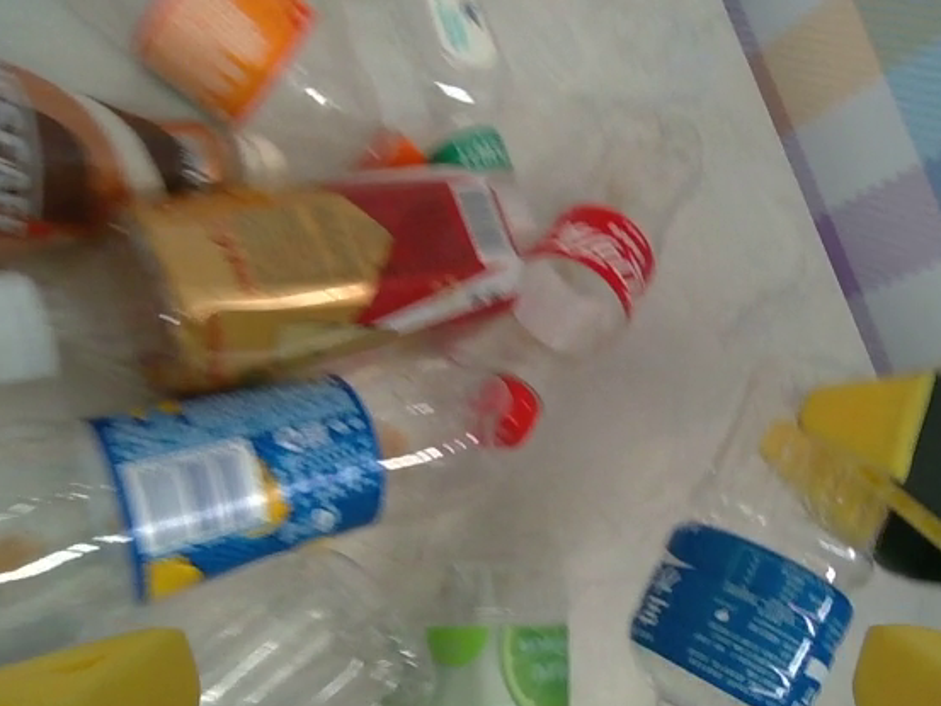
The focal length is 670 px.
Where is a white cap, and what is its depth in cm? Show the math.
Location: (21, 344)
Edges: (22, 274), (22, 380)
Size in pixels = 380 - 274 = 106 px
Actual size ≈ 2.9 cm
Distance from the camera = focal length * actual size / size in pixels = 670 * 2.9 / 106 = 18.3 cm
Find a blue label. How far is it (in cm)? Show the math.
Location: (730, 611)
Edges: (711, 683), (776, 554)
Size in pixels = sqrt((776 - 711)^2 + (683 - 554)^2) = 144 px
Actual size ≈ 4.5 cm
Distance from the camera = focal length * actual size / size in pixels = 670 * 4.5 / 144 = 20.9 cm
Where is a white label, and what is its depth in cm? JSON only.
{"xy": [463, 29], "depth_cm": 29.7}
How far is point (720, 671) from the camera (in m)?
0.206
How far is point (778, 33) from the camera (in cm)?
64.4
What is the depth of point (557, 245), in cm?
31.4
